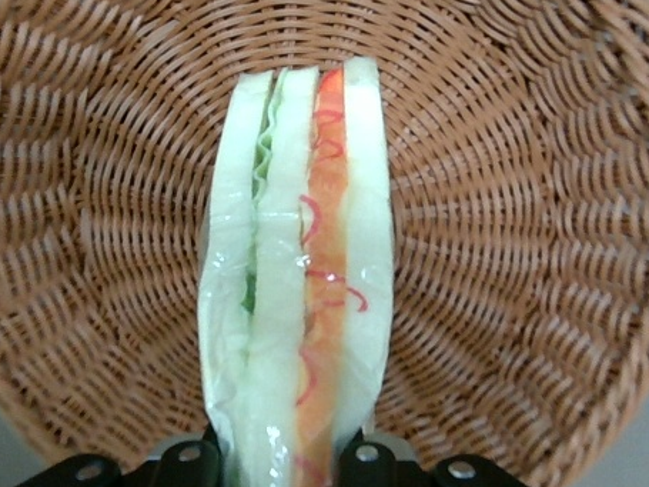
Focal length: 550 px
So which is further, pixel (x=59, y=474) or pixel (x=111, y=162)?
pixel (x=111, y=162)
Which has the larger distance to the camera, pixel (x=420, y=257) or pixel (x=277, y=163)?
pixel (x=420, y=257)
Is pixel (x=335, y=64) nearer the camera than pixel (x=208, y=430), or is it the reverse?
pixel (x=208, y=430)
